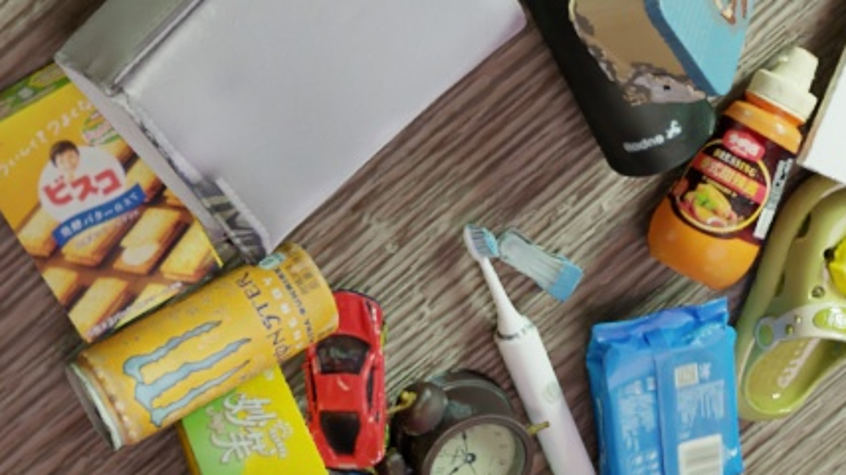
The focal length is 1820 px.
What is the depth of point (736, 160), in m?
1.063
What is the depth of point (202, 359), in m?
0.976
